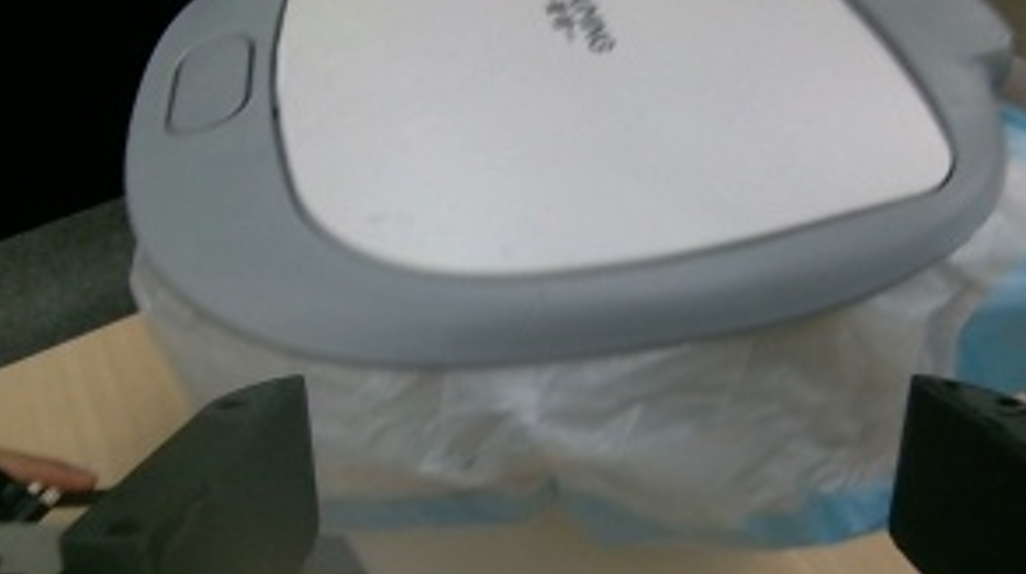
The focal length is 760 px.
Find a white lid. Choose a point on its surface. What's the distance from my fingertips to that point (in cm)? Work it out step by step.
Where the fingertips would meet: at (598, 414), depth ≈ 11.2 cm
White lid: at (516, 145), depth ≈ 16.4 cm
Forward = object depth - fingertip depth = 16.4 - 11.2 = 5.2 cm
Right of the fingertips ≈ -1.3 cm
Down from the fingertips ≈ -5.5 cm
Distance = √(forward² + right² + down²) = √(5.2² + (-1.3)² + (-5.5)²) = 7.7 cm
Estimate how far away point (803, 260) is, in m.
0.148
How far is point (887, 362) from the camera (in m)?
0.159
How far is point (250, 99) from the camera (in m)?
0.179
